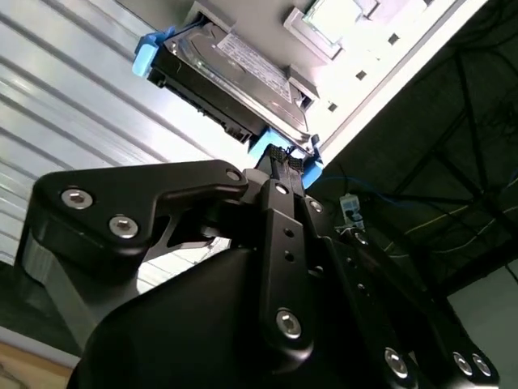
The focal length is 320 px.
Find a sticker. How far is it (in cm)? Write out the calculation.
Location: (232, 46)
Edges: (223, 39), (290, 90)
Span in pixels = √((290 - 223)² + (90 - 39)²) = 84 px
Physical span ≈ 6.0 cm
Depth = focal length × physical span / span in pixels = 320 × 6.0 / 84 = 22.9 cm
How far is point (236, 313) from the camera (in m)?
0.07
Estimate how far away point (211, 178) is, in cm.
10.5
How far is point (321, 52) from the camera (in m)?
0.28
